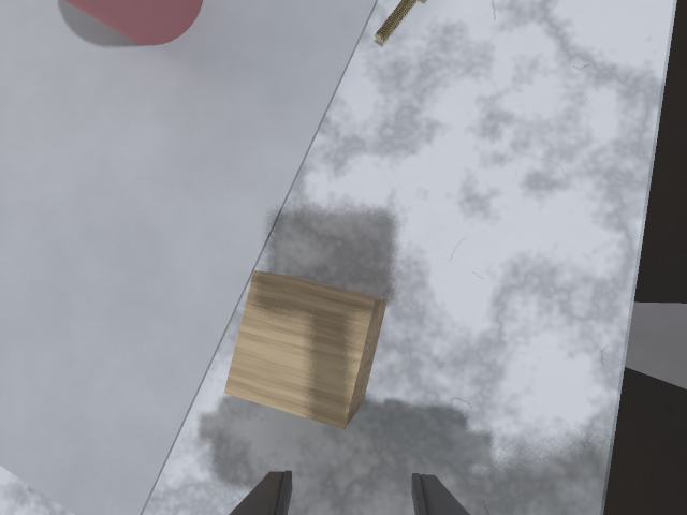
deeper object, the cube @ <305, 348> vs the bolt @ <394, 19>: The bolt.
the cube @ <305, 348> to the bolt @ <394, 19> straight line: 155 mm.
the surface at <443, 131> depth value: 229 mm.
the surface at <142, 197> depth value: 252 mm.
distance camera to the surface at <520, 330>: 216 mm.
